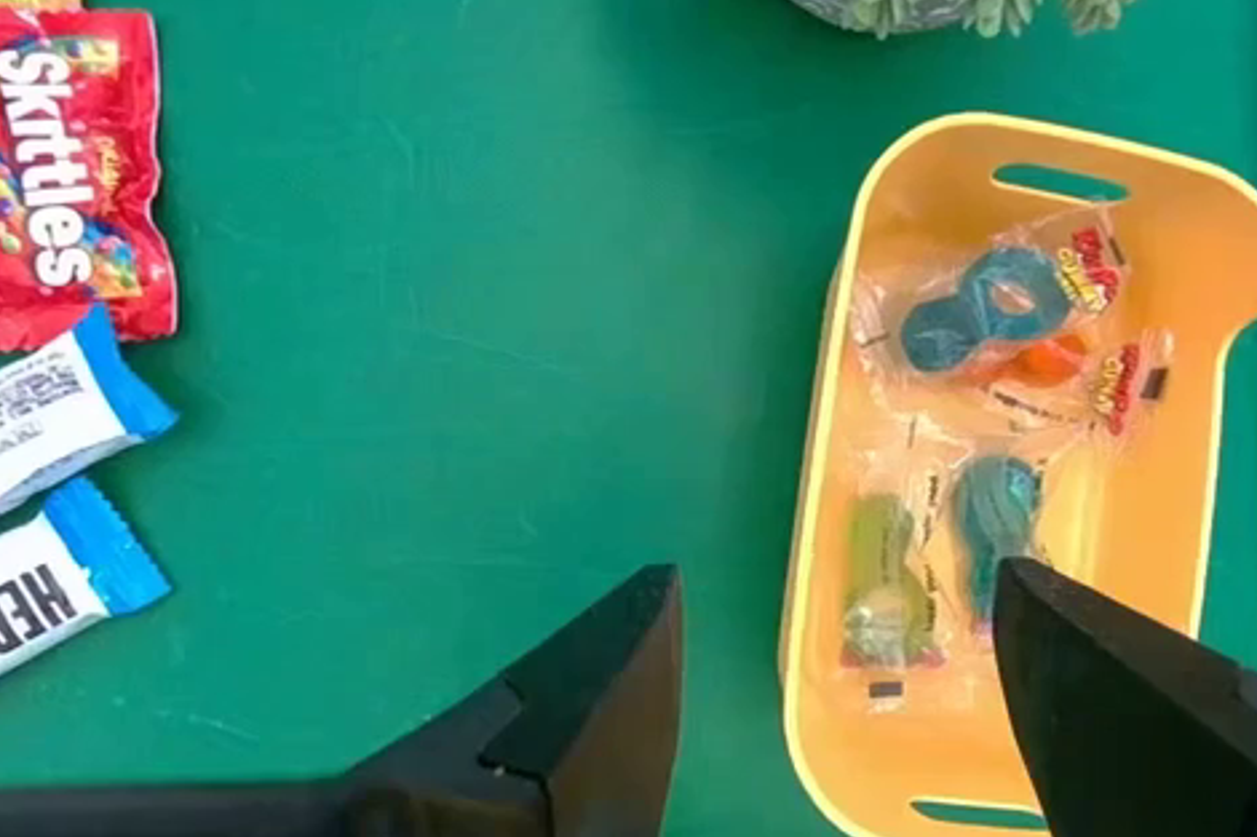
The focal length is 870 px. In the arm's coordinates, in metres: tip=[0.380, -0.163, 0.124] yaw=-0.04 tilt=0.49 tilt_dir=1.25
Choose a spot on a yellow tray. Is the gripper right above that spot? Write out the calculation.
Yellow tray: at (1175, 482)
Spot straight below the gripper: (719, 585)
Error right in the image ~ 0.112 m
Error up in the image ~ 0.027 m
Image right, in the arm's axes = (cos(yaw), sin(yaw)) = (cos(-0.04), sin(-0.04)) = (0.999, -0.040)
Image up, in the arm's axes = (-sin(yaw), cos(yaw)) = (0.040, 0.999)
Move = error right * image right + error up * image up = 0.112 * (0.999, -0.040) + 0.027 * (0.040, 0.999) = (0.113, 0.022) m
Target = tip + move = (0.380, -0.163) + (0.113, 0.022) = (0.493, -0.141) m
Distance to move = sqrt(0.113**2 + 0.022**2) = 0.115 m
Lined up (within 0.02 m)? 0.115 >= 0.02, so no
